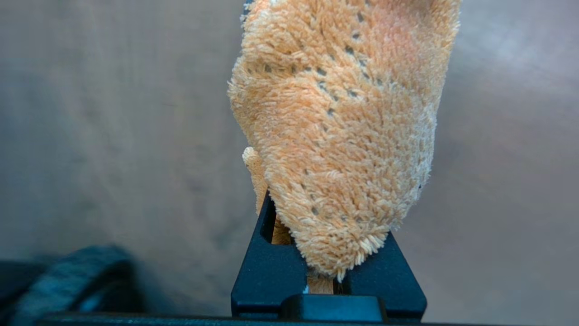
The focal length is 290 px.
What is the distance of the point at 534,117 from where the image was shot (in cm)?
20.7

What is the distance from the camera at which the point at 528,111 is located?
20.7 cm

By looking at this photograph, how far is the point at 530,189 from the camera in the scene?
0.736ft

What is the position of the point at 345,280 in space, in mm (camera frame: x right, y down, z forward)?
(15, 31, 77)

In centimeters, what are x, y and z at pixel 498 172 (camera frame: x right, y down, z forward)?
(16.4, 0.6, 22.7)

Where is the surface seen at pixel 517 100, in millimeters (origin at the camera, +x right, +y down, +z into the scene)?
(162, -46, 206)

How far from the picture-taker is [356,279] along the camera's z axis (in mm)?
75

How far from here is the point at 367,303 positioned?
65 mm

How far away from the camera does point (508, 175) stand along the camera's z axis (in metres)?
0.226

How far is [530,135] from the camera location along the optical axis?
21.3cm

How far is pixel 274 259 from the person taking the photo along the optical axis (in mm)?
79

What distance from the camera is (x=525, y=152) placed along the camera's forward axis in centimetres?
21.8
